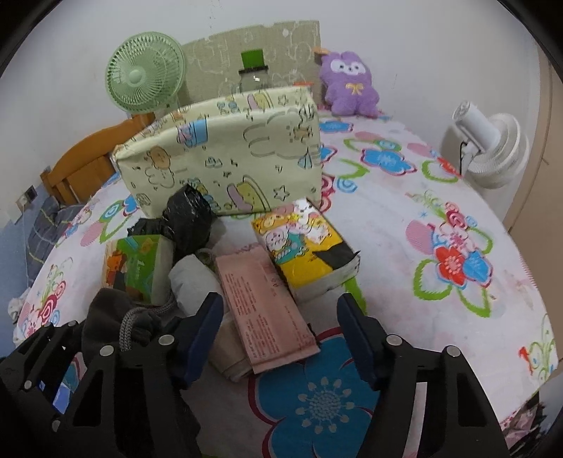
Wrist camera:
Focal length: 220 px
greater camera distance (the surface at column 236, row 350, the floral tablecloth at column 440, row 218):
the floral tablecloth at column 440, row 218
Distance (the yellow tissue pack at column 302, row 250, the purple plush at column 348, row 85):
480 millimeters
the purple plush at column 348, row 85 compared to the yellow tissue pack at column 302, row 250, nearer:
the yellow tissue pack
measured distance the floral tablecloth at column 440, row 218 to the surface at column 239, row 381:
223 millimeters
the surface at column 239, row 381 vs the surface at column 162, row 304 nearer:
the surface at column 239, row 381
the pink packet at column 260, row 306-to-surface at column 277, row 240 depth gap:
27 millimeters
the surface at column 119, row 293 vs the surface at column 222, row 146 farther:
the surface at column 222, row 146
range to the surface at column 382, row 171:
242 millimeters
